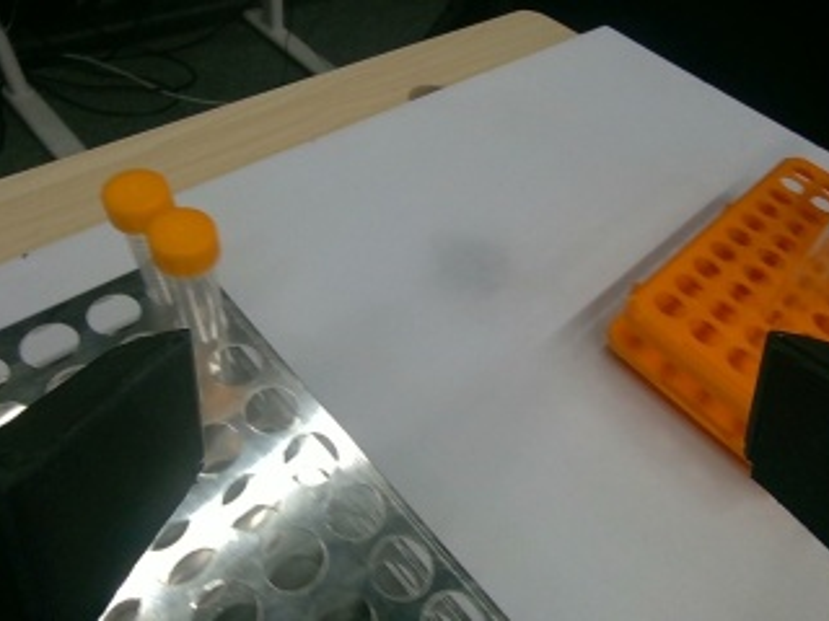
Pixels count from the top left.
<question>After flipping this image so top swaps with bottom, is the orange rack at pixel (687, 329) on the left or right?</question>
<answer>right</answer>
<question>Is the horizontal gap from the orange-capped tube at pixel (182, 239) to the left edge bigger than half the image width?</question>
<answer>no</answer>
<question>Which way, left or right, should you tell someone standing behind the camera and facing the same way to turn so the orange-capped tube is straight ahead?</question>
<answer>left</answer>
